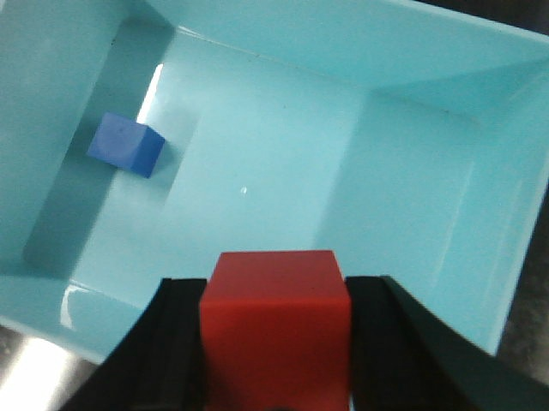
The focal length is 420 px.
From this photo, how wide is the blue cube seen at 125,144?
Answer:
48 millimetres
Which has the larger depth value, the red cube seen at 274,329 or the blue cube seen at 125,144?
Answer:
the blue cube
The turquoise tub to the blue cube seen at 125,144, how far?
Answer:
204 millimetres
